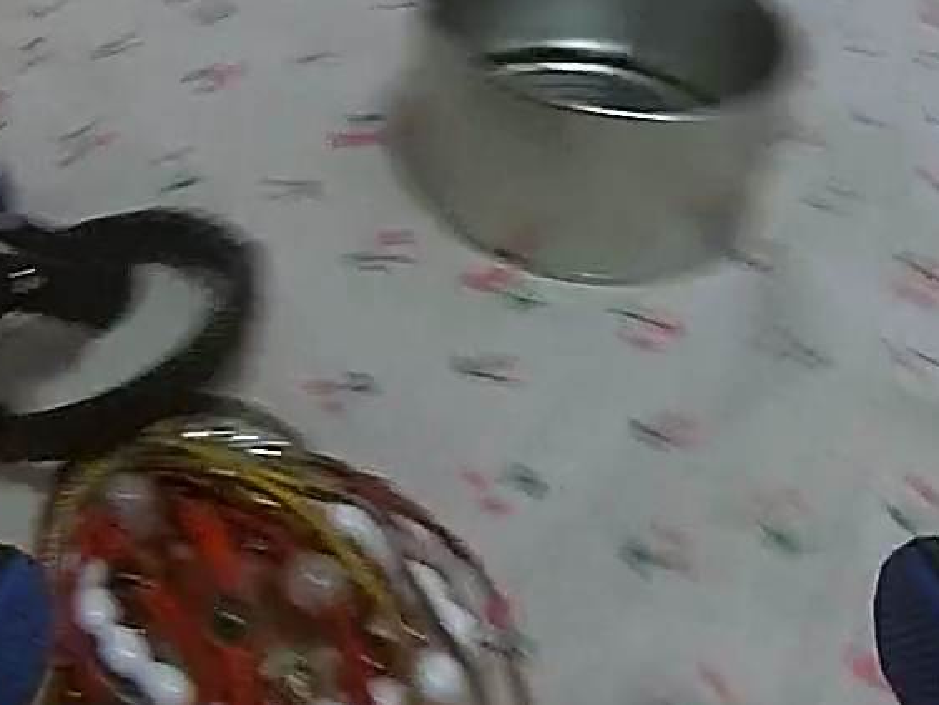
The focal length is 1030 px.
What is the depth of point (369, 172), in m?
0.264
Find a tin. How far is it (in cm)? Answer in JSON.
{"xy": [597, 125], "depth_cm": 22.0}
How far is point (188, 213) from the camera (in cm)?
24.3
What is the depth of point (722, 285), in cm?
24.2
